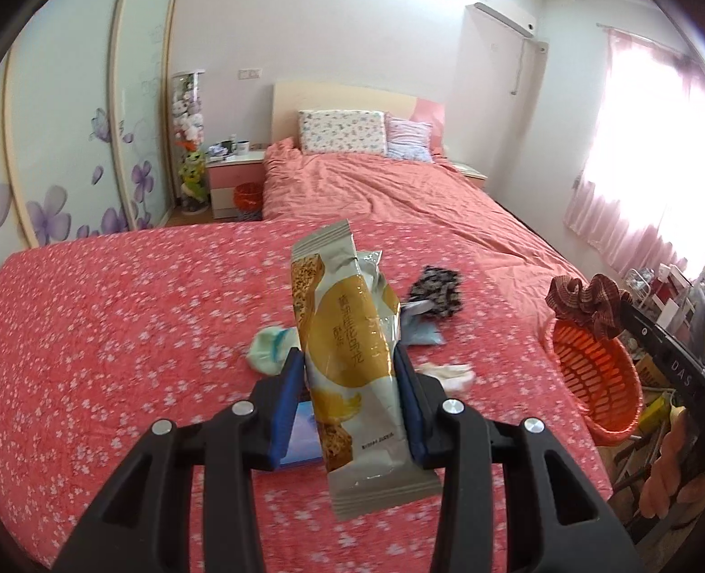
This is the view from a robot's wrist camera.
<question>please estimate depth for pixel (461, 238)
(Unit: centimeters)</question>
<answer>111.3</answer>
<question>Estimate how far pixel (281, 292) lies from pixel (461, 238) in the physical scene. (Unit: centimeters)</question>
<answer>97.5</answer>
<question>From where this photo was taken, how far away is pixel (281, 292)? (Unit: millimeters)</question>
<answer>339</answer>
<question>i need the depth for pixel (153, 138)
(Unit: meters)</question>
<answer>1.352</answer>
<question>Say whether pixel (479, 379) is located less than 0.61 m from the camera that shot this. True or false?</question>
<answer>True</answer>
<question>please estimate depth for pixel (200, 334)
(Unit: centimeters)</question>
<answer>26.8</answer>
